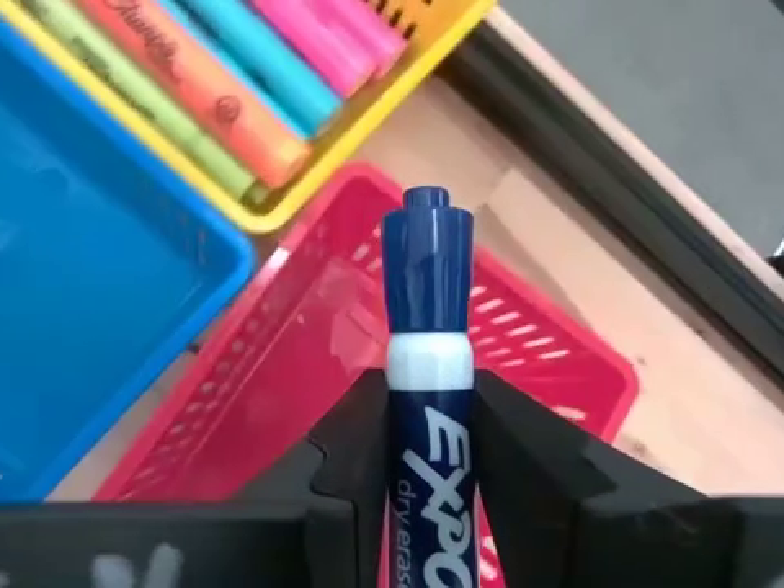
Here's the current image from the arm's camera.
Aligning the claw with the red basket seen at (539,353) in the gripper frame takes 45 millimetres to the right and 27 millimetres down.
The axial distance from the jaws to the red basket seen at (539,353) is 69 millimetres.
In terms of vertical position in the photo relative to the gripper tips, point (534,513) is further down.
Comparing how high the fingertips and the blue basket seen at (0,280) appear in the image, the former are lower.
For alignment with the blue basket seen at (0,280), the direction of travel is left.
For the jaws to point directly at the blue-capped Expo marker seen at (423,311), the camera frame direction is up.
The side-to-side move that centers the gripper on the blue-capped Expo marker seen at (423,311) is 3 millimetres to the left.
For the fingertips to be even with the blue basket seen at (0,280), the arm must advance 70 millimetres.
